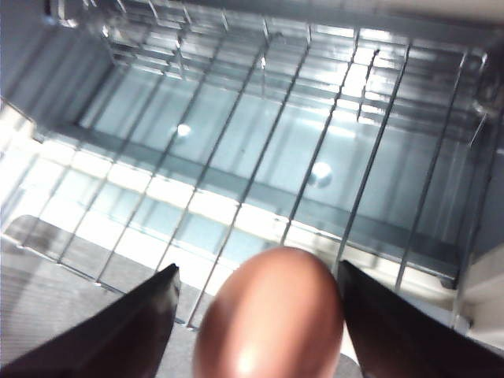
Give me the side offset to the egg near (268, 315), measured from the fingertips. Report lengths in centimeters.
Right: 0.2 cm
